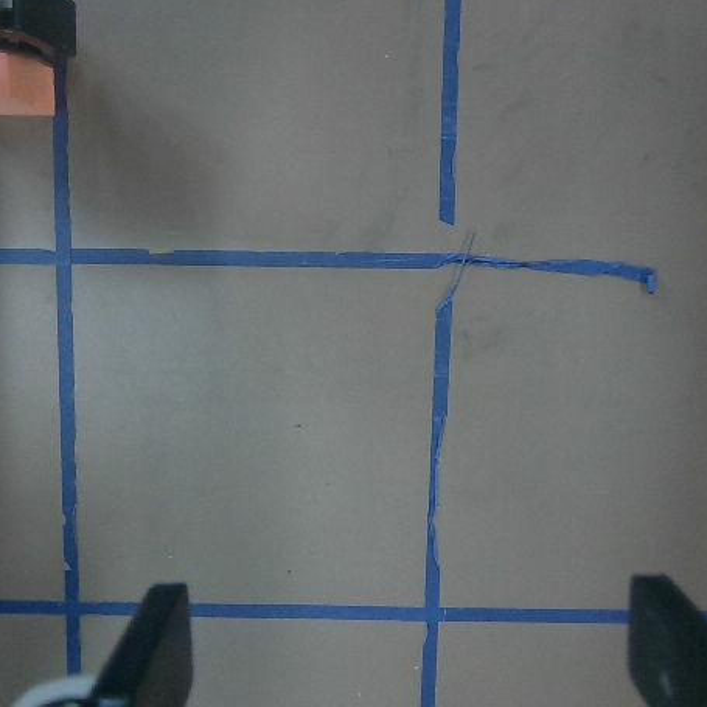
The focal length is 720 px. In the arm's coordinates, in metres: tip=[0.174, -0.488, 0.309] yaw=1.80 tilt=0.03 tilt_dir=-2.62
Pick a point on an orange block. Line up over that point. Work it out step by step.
Orange block: pixel (3, 84)
Going straight down, the gripper lands at: (376, 392)
Offset right in the picture ≈ -0.203 m
Offset up in the picture ≈ 0.185 m
Picture right, in the arm's axes = (cos(yaw), sin(yaw)) = (cos(1.80), sin(1.80)) = (-0.227, 0.974)
Picture up, in the arm's axes = (-sin(yaw), cos(yaw)) = (-0.974, -0.227)
Move = offset right × picture right + offset up × picture up = -0.203 × (-0.227, 0.974) + 0.185 × (-0.974, -0.227) = (-0.134, -0.240) m
Goal = tip + move = (0.174, -0.488) + (-0.134, -0.240) = (0.040, -0.728) m
Length of the move = √((-0.134)² + (-0.240)²) = 0.275 m
Lined up before moving (within 0.02 m)? 0.275 ≥ 0.02, so no
